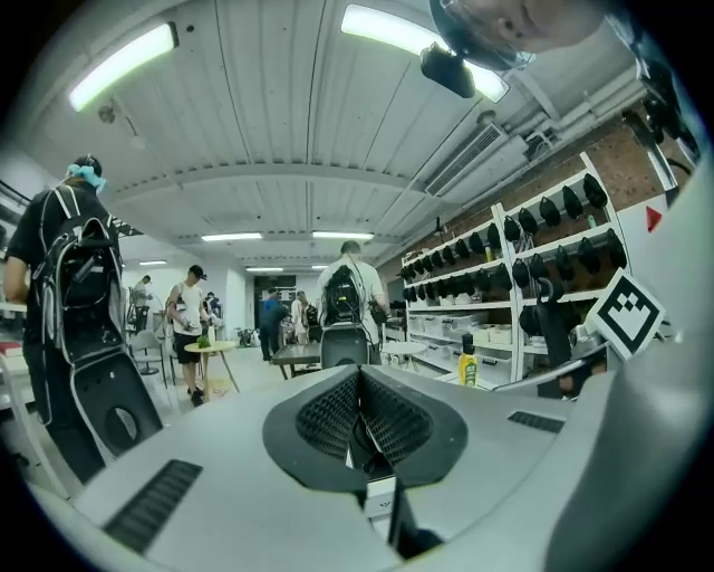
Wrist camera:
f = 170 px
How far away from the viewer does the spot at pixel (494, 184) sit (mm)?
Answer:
1872 millimeters or so.
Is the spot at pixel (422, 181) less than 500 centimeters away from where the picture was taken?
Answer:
Yes.
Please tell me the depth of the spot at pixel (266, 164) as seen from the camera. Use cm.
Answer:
Approximately 176.8 centimeters.
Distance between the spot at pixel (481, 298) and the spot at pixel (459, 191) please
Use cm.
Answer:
Close to 162.6 centimeters.
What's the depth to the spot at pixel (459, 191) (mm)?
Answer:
It's about 2152 millimeters away.
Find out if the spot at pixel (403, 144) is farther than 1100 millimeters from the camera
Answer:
Yes.
